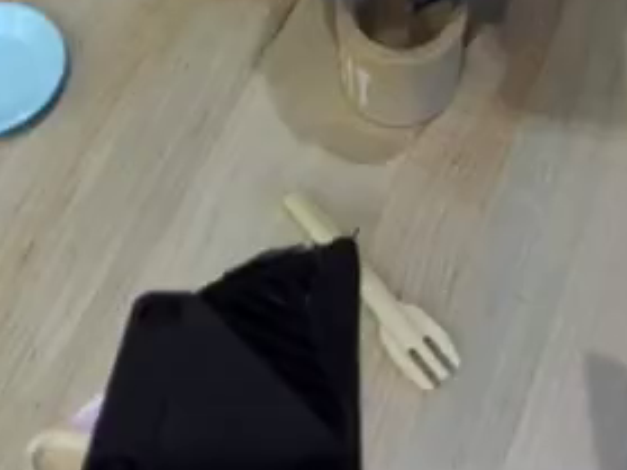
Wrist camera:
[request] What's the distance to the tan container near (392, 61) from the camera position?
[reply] The distance from the camera to the tan container near (392, 61) is 35.2 centimetres.
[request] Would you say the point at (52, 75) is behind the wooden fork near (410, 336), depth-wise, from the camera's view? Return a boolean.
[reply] True
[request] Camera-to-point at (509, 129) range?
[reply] The distance from the camera to the point at (509, 129) comes out to 40.0 centimetres.
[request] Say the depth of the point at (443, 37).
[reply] The distance from the camera to the point at (443, 37) comes out to 35.4 centimetres.
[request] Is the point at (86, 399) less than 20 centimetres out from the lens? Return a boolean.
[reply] False
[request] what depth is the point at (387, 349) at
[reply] From where the picture was taken, the point at (387, 349) is about 36.1 centimetres away.
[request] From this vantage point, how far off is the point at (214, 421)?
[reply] From the lens, the point at (214, 421) is about 12.1 centimetres away.
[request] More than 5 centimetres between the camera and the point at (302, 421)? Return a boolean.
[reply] True
